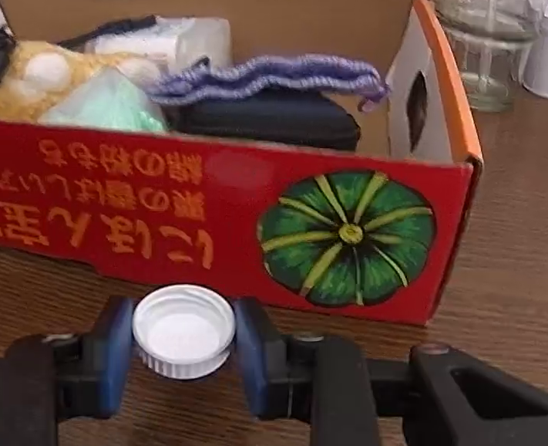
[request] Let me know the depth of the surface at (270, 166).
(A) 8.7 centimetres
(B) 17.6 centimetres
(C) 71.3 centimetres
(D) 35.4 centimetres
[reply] (B)
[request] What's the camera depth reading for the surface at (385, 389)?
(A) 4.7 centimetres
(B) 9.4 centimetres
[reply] (B)
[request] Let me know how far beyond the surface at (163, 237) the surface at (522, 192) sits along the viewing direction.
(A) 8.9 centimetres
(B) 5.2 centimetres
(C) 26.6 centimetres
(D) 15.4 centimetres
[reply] (A)
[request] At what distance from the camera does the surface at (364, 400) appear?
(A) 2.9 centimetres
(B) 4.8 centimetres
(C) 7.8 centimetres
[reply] (C)
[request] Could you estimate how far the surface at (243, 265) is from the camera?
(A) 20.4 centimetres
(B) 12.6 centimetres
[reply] (A)
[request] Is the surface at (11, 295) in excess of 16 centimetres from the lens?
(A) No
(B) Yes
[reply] (B)
